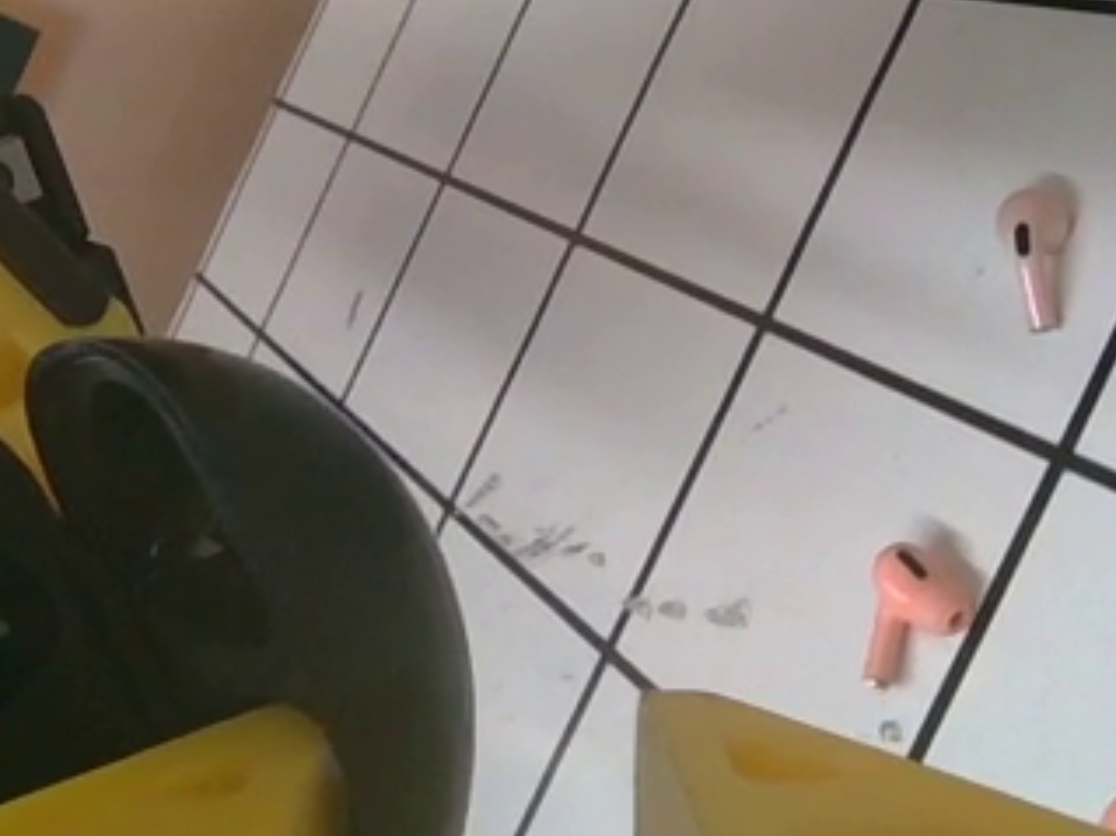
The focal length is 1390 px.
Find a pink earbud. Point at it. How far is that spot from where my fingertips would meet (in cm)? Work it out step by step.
Where the fingertips would meet: pixel (495, 769), depth ≈ 9.3 cm
Pink earbud: pixel (921, 596), depth ≈ 29.4 cm
Ahead = object depth - fingertip depth = 29.4 - 9.3 = 20.1 cm
Right of the fingertips ≈ 9.6 cm
Down from the fingertips ≈ 3.7 cm
Straight-line distance = √(ahead² + right² + down²) = √(20.1² + 9.6² + 3.7²) = 22.6 cm
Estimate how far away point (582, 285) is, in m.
0.449
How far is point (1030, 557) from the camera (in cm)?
28.8
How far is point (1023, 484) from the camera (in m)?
0.296
